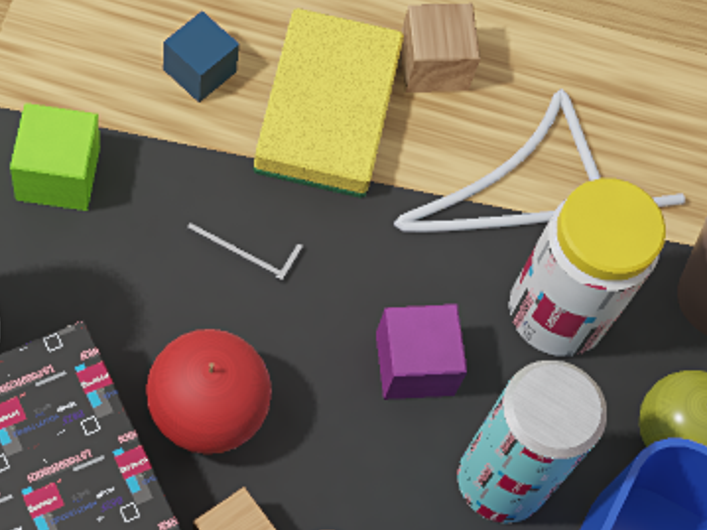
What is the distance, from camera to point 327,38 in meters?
1.003

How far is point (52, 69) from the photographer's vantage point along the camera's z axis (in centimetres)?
100.0

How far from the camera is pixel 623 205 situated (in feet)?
2.829

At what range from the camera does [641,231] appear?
857 millimetres

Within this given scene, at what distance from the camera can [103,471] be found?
834 millimetres
